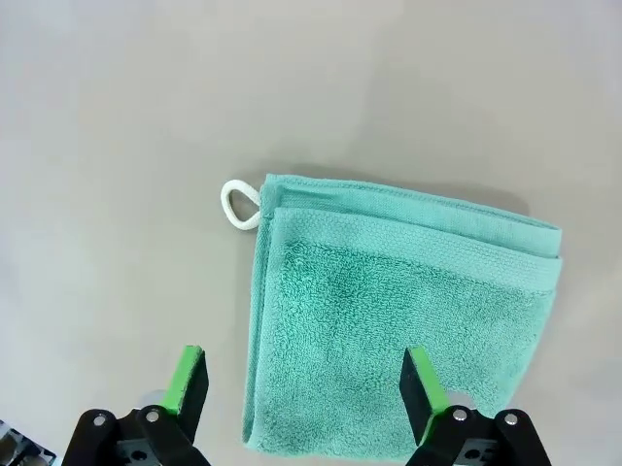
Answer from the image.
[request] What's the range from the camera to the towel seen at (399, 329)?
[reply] The camera is 18.2 cm from the towel seen at (399, 329).
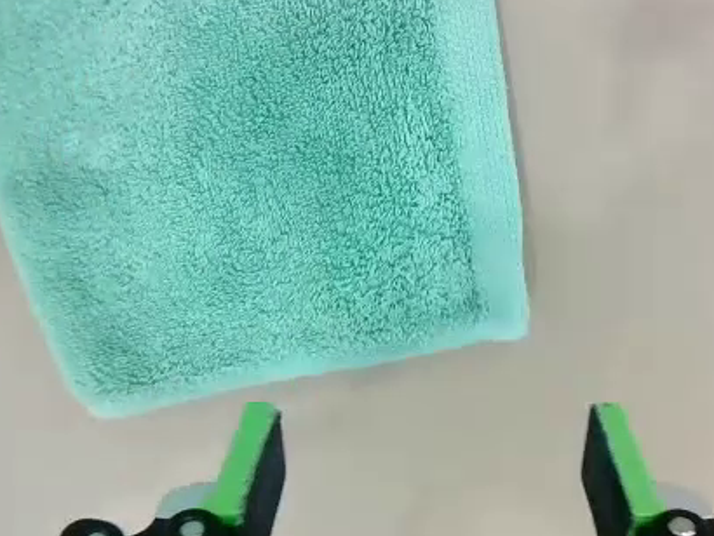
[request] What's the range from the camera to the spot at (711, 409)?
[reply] The camera is 24.2 cm from the spot at (711, 409).
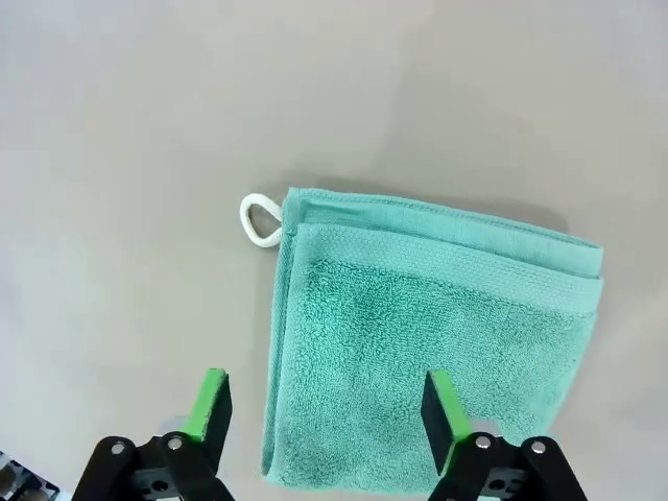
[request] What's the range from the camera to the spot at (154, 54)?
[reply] The camera is 17.8 cm from the spot at (154, 54).
